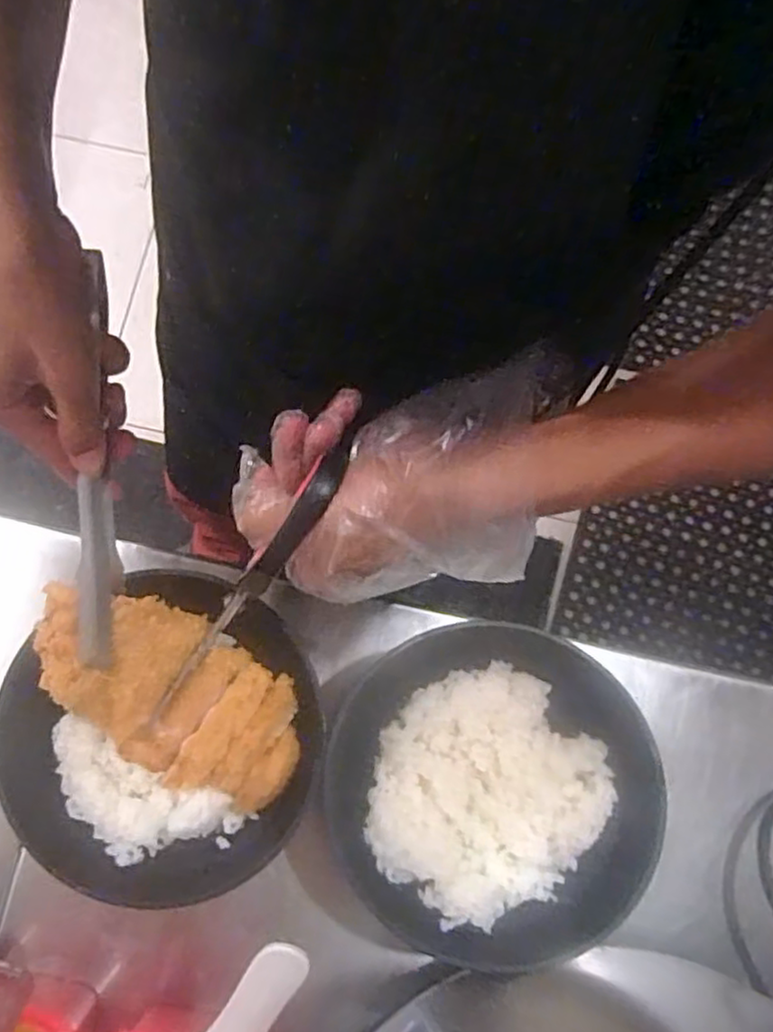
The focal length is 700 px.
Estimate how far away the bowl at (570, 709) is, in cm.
42.4
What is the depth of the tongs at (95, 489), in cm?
36.6
